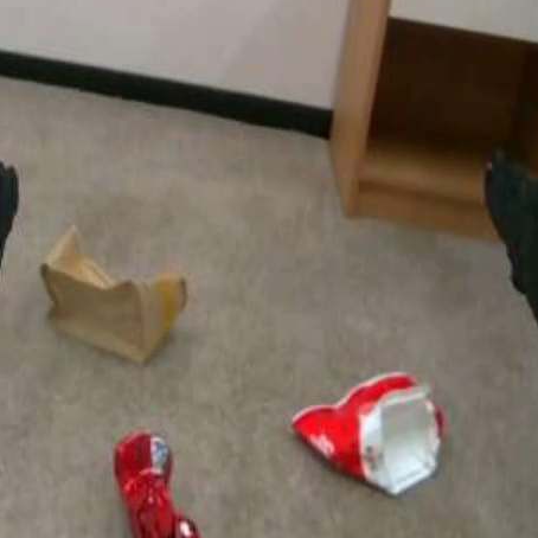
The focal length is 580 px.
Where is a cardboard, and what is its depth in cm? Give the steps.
Pixel: (114, 306)
Edges: (41, 268), (174, 327)
Apparent span = sqrt((174 - 41)^2 + (327 - 268)^2) = 145 px
Actual span: about 16.8 cm
Depth = focal length * actual span / apparent span = 580 * 16.8 / 145 = 67.2 cm
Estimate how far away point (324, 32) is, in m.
1.289
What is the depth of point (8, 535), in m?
0.514
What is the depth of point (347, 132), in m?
1.110
